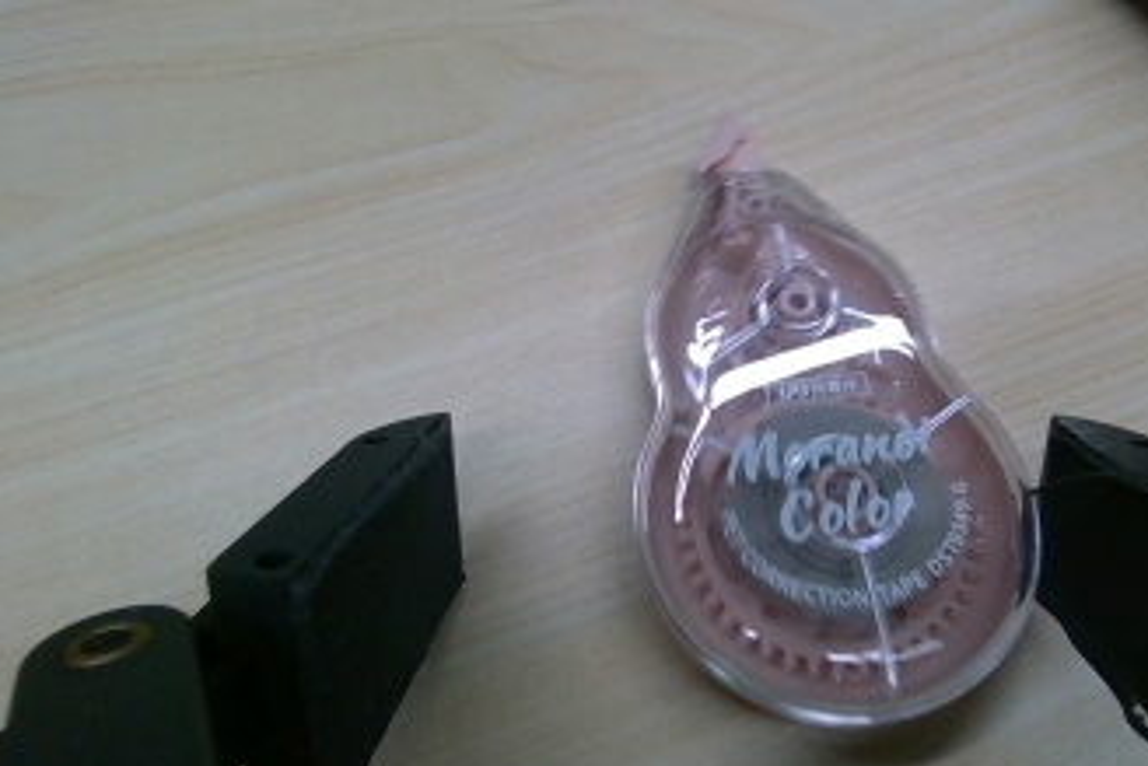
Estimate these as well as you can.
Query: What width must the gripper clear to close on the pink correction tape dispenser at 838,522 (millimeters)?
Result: Probably around 45mm.
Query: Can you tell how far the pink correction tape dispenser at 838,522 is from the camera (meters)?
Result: About 0.10m from the camera.
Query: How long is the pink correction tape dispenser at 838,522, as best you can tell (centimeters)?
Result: 7cm end to end.
